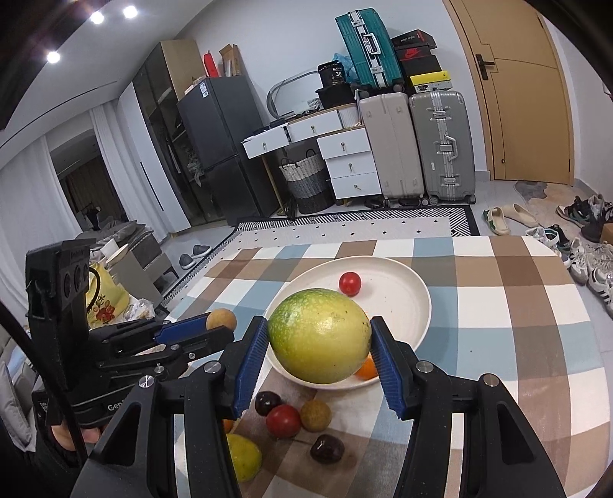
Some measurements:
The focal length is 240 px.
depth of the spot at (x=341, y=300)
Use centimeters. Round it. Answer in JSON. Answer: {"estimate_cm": 12}
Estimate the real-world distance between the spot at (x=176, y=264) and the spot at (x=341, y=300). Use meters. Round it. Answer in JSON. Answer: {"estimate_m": 2.74}
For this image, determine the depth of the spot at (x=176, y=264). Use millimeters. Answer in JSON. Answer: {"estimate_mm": 2334}
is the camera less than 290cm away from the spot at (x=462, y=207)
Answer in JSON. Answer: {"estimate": true}
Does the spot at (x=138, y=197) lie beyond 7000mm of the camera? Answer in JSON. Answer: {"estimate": false}
